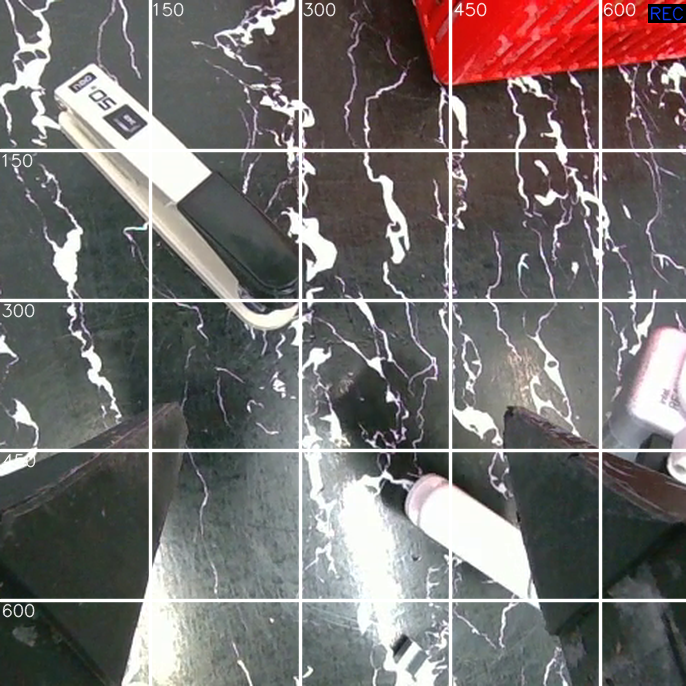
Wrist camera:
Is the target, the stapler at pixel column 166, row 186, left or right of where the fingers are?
left
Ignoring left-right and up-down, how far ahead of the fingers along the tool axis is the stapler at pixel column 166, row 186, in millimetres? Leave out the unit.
132
